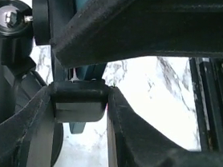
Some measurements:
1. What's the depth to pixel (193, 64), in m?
0.426 m.
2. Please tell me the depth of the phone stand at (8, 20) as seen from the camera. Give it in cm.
14.8 cm.
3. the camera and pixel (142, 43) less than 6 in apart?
Yep.
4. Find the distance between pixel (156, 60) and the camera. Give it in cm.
40.9 cm.
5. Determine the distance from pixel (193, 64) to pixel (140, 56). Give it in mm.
339 mm.
